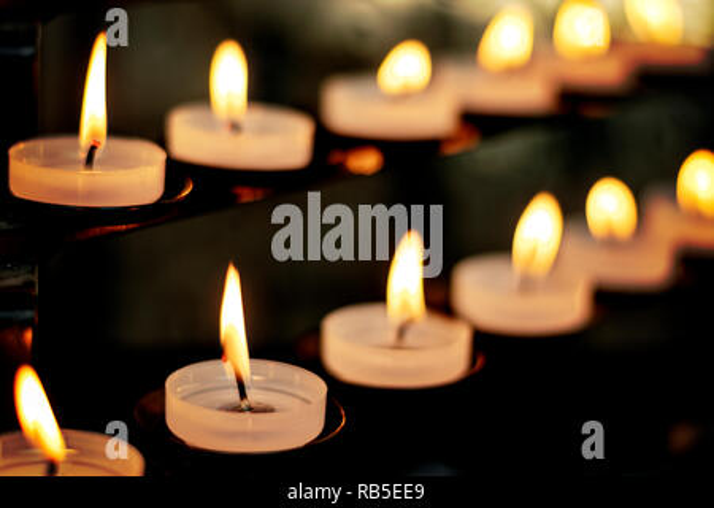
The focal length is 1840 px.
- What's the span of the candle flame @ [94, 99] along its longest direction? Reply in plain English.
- The longest measurement of the candle flame @ [94, 99] is around 2.9 centimeters.
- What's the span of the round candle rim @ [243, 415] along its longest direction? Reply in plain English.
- The longest measurement of the round candle rim @ [243, 415] is around 3.8 centimeters.
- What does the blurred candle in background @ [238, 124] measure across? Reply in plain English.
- To fit around the blurred candle in background @ [238, 124], the fingers should spread 3.7 centimeters.
